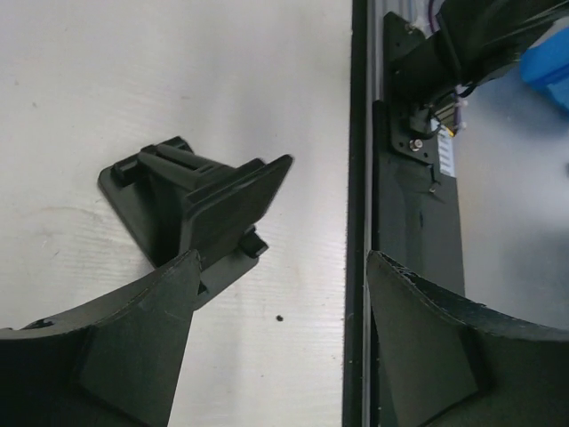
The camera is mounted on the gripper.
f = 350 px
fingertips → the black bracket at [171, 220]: 12 cm
